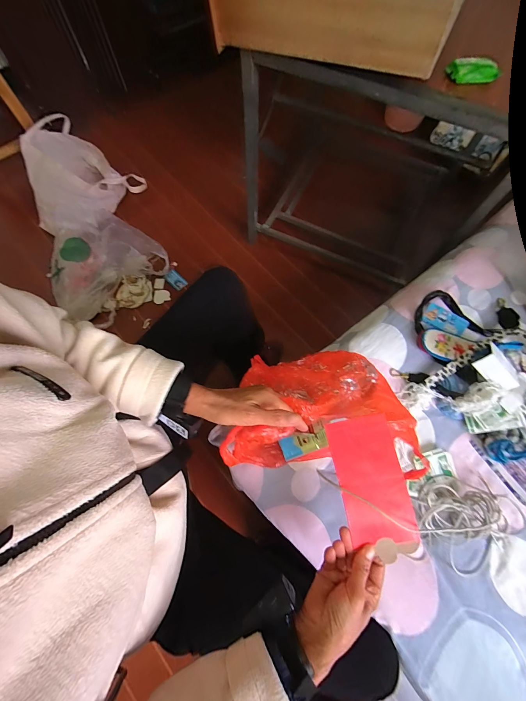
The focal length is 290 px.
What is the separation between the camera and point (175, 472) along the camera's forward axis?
389mm

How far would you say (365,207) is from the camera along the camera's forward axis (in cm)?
122.7

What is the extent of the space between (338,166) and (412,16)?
688 millimetres

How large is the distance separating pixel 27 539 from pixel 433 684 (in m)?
0.563

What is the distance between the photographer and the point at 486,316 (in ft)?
1.972

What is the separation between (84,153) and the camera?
1.015m

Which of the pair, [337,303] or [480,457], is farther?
[337,303]

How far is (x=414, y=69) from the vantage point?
48.9 cm

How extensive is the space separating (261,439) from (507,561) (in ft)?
1.445

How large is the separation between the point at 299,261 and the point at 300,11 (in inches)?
26.22

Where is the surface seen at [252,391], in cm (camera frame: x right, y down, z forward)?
(-1.3, 5.1, 36.0)

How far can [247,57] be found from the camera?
585 millimetres

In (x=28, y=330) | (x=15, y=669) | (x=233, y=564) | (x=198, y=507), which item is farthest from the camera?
(x=198, y=507)

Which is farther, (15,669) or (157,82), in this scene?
(157,82)

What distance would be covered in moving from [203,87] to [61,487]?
180.2 cm

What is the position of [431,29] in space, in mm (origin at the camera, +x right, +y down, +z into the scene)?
(260, -497, 443)

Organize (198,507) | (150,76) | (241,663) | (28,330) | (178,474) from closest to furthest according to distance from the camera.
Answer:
(28,330) → (241,663) → (178,474) → (198,507) → (150,76)

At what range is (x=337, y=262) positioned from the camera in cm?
103.7

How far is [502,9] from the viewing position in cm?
66.7

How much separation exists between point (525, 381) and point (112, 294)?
44.88 inches

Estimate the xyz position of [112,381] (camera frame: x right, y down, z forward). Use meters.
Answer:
(-0.165, 0.035, 0.316)

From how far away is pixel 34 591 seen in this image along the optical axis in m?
0.139

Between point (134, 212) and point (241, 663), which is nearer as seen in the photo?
point (241, 663)
